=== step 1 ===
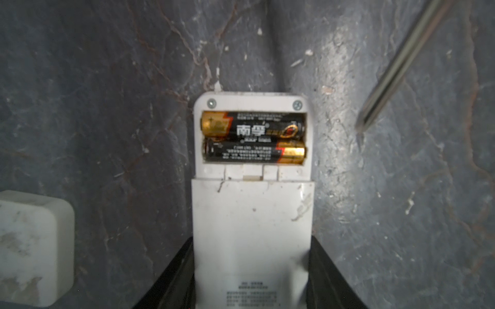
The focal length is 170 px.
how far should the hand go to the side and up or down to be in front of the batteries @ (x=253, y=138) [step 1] I'd say 2 mm right and 59 mm up.
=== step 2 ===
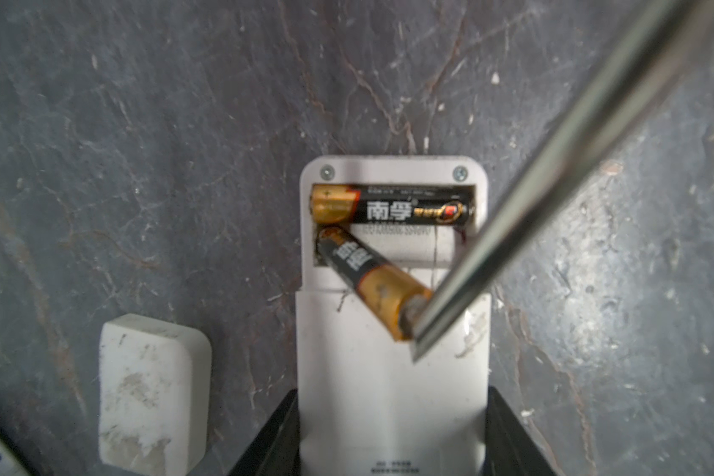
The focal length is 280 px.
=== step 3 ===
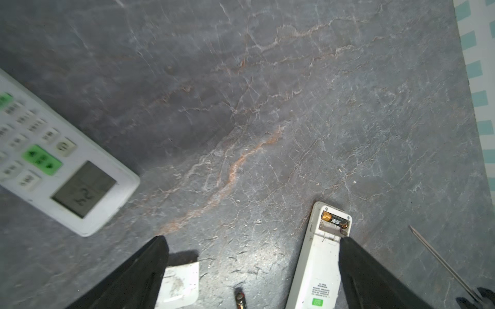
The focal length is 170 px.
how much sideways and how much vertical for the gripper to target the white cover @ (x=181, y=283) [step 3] Correction is 63 mm left and 88 mm down.
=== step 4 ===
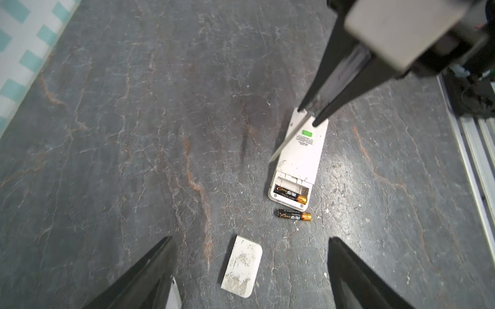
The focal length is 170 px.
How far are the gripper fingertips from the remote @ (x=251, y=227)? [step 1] 27 mm away.
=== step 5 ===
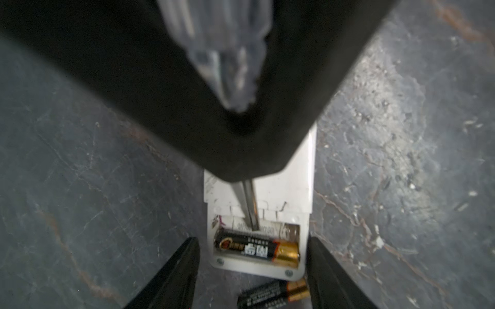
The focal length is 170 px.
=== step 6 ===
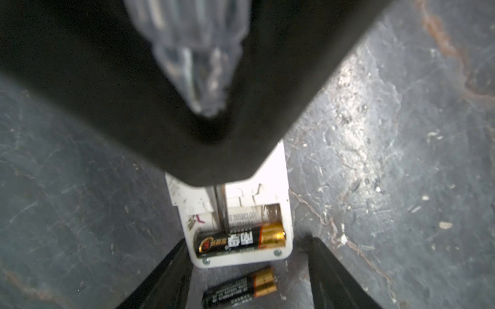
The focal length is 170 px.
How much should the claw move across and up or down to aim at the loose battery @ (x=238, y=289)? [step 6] Jog 6 mm left and 19 mm down.
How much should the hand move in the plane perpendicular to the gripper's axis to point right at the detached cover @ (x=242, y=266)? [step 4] Translate 8 mm left and 122 mm down.
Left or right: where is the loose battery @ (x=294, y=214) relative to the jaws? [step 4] The loose battery @ (x=294, y=214)? right.
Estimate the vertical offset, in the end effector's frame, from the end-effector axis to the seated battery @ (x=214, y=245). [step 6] Roughly 6 mm up.
